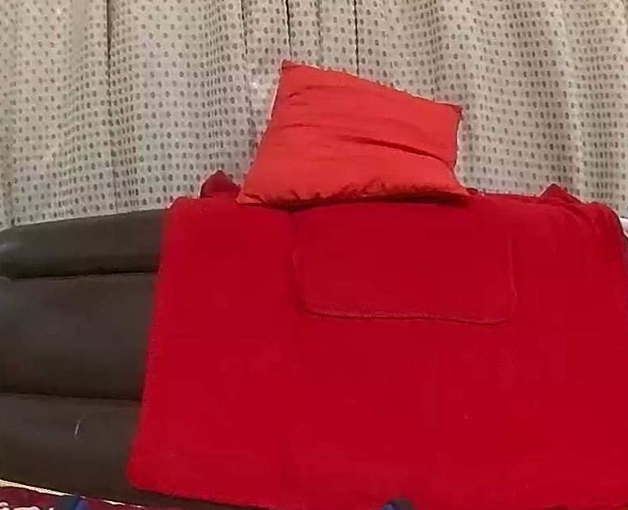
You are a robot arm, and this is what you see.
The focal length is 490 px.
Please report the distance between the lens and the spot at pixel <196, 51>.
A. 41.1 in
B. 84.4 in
A
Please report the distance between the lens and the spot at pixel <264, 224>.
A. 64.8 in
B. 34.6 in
B
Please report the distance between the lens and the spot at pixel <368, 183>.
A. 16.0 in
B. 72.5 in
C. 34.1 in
C
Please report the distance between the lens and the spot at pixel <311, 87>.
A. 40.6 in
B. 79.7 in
A
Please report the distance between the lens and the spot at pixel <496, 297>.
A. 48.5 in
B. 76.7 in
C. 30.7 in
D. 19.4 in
C
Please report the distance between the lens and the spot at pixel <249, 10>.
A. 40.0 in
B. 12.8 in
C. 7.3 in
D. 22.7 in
A
